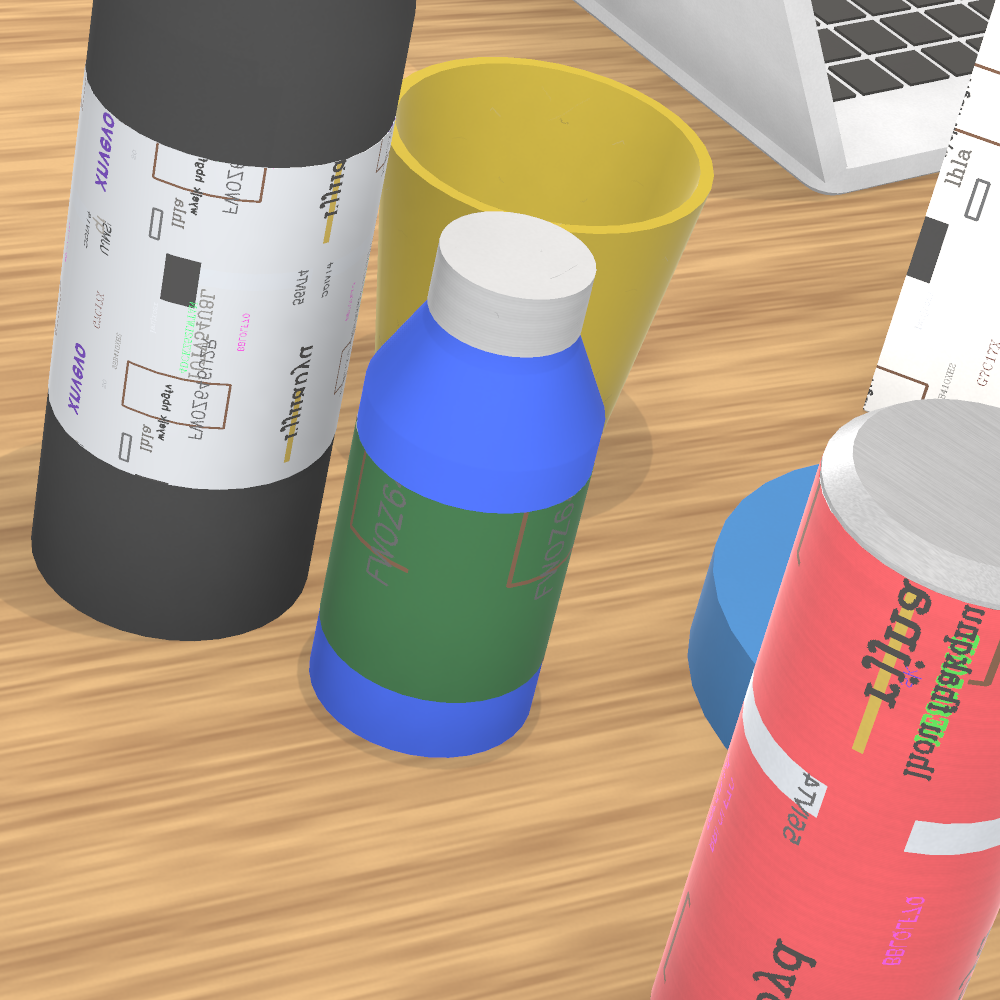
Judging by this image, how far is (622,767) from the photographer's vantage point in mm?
584

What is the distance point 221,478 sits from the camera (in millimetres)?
565

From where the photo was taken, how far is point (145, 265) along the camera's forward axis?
21.15 inches

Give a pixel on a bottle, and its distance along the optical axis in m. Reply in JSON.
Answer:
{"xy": [462, 495], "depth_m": 0.536}

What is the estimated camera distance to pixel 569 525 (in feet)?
1.816

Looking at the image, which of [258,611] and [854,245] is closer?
[258,611]

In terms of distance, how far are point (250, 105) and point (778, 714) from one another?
14.8 cm

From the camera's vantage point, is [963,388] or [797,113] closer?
[963,388]

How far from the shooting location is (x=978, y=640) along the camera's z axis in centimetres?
43.5

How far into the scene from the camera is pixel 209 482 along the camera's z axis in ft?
1.853

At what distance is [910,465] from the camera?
44.9 centimetres

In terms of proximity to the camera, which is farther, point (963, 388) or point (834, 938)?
point (963, 388)

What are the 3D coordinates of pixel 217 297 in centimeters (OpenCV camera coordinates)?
(-5.4, -3.8, 53.8)

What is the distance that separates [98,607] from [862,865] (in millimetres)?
192

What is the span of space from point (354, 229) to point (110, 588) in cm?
9.5

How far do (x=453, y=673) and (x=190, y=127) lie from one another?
0.121 m

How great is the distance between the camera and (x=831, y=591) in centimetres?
44.6

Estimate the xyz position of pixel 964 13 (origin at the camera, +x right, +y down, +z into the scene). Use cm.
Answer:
(14.3, -15.0, 87.5)
